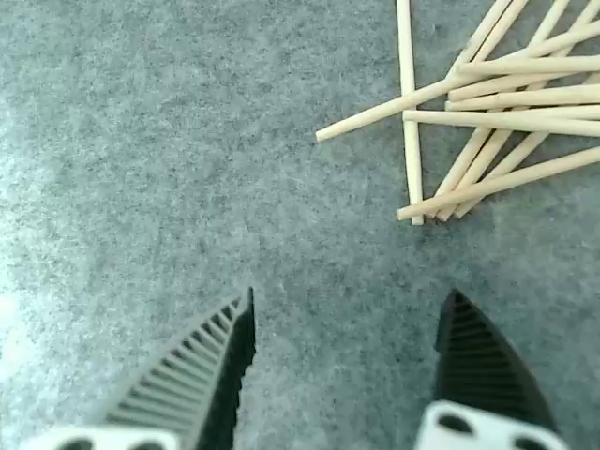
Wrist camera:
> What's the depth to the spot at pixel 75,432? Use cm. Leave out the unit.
7.3
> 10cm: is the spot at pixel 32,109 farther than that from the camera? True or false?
true
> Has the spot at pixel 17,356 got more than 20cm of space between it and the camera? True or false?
false
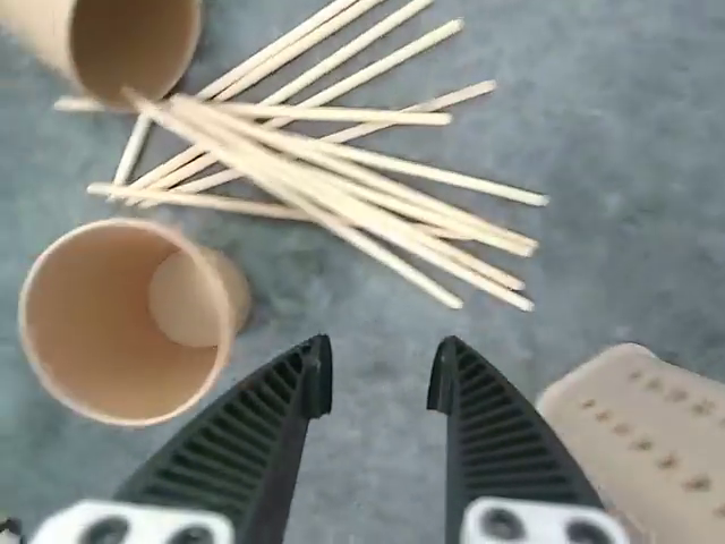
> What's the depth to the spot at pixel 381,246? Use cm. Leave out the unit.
27.6
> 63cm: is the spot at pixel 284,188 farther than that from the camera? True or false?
false
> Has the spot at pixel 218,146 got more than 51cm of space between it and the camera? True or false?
false
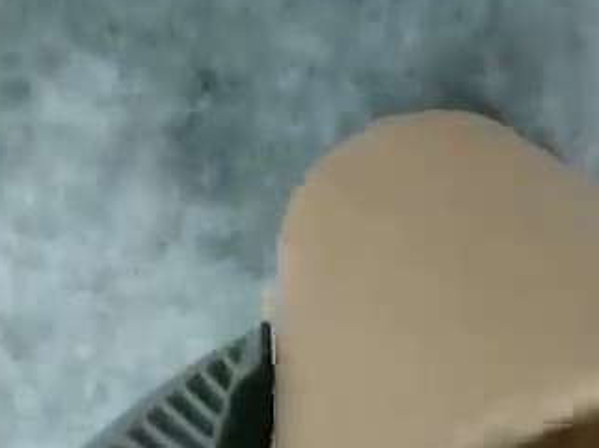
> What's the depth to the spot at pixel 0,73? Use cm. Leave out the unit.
12.4
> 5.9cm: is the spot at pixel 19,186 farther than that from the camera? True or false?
true
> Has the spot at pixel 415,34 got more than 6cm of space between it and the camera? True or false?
true
